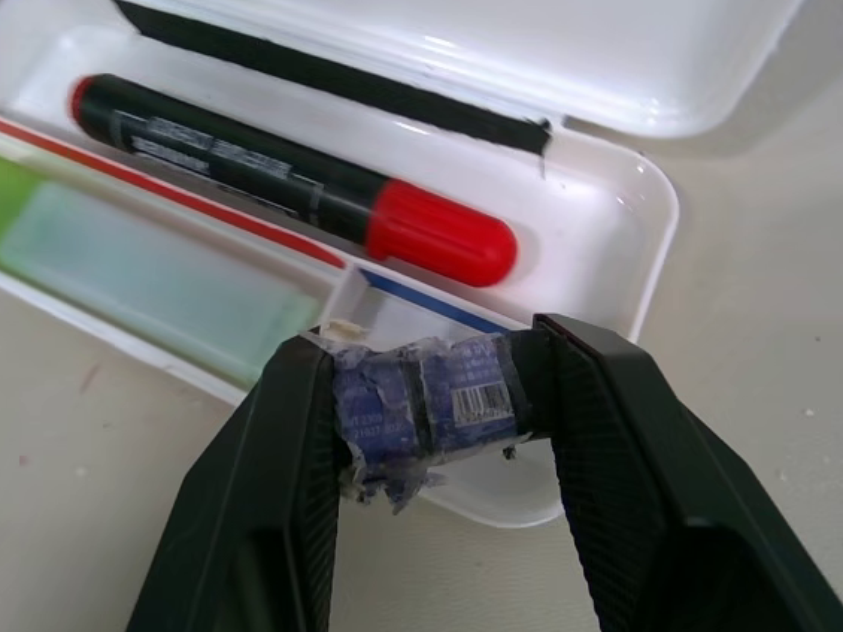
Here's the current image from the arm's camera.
- depth reading for the light-green highlighter (inches): 6
- depth to the thin red strip (inches): 6
- Distance (the red marker, the light-green highlighter) (inches): 2
